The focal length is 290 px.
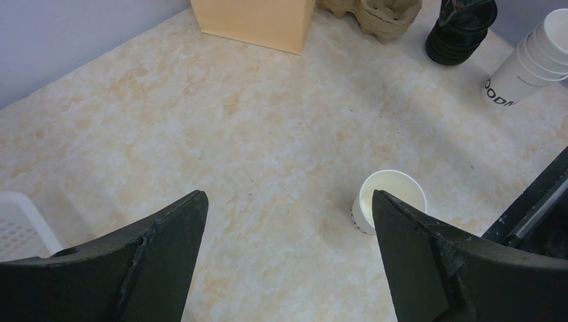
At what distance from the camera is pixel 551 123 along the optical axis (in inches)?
21.46

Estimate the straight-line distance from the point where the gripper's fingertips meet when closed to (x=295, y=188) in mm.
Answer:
340

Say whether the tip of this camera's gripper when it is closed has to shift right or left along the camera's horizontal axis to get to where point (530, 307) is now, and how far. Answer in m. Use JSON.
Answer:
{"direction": "right", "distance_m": 0.046}

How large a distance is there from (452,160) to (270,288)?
0.38 meters

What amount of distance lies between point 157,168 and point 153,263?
44.0 cm

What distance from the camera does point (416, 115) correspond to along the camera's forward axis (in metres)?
0.54

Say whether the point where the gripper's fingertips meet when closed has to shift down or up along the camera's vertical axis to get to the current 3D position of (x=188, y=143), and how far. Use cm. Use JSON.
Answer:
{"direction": "up", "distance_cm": 4.9}

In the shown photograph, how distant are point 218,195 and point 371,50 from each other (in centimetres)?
41.8

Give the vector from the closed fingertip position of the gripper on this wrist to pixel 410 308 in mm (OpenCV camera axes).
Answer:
(43, 33, -47)

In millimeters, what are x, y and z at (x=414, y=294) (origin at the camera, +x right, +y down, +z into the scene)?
(43, 46, 98)

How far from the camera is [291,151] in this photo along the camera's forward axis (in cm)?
51.0

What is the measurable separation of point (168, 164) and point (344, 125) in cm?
31.9

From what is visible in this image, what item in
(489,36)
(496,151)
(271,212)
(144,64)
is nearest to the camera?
(271,212)

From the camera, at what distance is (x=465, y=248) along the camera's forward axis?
0.08 m

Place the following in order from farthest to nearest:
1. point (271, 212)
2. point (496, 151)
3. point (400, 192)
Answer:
point (496, 151) → point (271, 212) → point (400, 192)

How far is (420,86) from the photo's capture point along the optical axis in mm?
565

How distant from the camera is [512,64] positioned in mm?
478

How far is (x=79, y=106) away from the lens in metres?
0.53

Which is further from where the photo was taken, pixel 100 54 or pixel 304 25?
pixel 100 54

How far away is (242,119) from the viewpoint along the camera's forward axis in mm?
529

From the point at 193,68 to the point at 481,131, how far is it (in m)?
0.56

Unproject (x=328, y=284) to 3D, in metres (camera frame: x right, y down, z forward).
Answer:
(0.060, 0.188, 0.438)

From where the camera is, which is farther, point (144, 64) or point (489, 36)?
point (489, 36)

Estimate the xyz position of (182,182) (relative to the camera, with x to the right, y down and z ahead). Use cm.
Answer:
(-17.9, 3.5, 48.6)

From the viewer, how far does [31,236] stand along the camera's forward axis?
424mm

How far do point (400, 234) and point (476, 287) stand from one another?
0.04 m

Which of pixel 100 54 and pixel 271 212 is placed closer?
pixel 271 212
